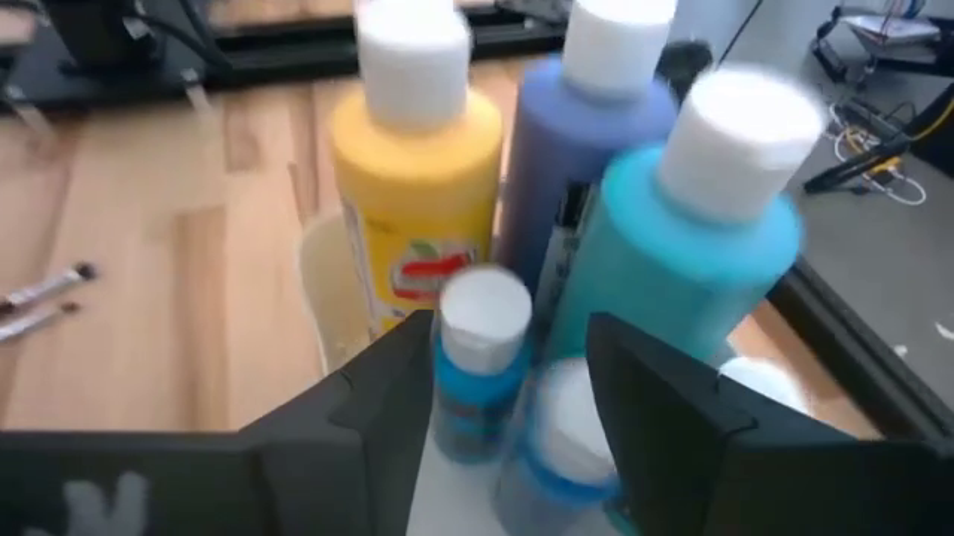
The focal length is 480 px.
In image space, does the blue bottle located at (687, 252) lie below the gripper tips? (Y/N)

N.

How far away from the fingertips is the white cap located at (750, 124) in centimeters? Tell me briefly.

Something like 6.8 cm.

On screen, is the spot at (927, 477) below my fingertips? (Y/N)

Y.

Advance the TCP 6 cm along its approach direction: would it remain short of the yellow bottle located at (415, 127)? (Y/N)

N.

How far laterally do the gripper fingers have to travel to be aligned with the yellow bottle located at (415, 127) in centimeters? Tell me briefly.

Best guess: 2.6 cm to the left.

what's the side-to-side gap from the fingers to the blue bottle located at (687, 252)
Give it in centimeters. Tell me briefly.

Looks like 3.6 cm to the right.

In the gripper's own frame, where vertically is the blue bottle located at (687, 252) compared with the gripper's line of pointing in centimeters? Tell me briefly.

Estimate: 2.3 cm up.

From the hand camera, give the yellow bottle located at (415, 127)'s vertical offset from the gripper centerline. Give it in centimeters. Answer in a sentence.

Moving 4.7 cm up aligns it.

